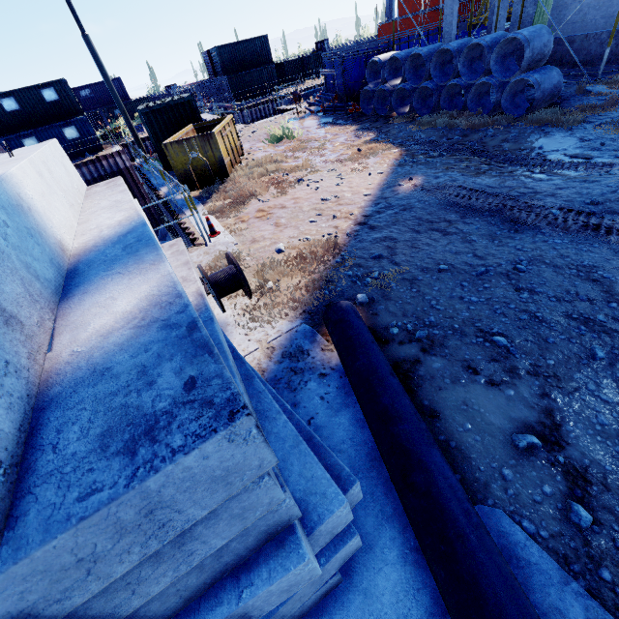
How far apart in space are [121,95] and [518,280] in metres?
52.1

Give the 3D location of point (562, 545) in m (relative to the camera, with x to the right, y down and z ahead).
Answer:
(1.86, 1.73, 2.27)

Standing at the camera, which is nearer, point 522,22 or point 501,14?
point 522,22

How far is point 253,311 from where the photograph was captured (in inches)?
201

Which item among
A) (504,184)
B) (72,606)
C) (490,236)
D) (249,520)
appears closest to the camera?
(72,606)

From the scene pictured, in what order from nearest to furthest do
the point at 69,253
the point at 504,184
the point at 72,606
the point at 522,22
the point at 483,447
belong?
the point at 72,606
the point at 69,253
the point at 483,447
the point at 504,184
the point at 522,22

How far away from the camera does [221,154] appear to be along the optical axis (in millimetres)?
10609

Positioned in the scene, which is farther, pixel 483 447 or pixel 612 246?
pixel 612 246

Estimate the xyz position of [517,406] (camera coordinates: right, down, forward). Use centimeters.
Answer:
(204, 95, 303)

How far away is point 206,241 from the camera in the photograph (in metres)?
7.49

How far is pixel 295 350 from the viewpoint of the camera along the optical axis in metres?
4.27

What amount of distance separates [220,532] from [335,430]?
2338 mm

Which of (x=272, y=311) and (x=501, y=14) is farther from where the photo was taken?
(x=501, y=14)

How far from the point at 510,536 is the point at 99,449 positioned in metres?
2.92

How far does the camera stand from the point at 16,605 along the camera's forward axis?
0.71m

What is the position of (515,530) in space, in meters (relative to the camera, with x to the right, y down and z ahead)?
(1.58, 1.70, 2.38)

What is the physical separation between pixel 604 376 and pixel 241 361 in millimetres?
3569

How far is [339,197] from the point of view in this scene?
8.15 m

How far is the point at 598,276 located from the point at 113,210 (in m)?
5.69

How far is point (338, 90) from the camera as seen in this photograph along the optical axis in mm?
19547

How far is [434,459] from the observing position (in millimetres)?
2441

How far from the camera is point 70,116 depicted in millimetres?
25891

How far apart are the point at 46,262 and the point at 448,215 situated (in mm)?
6580
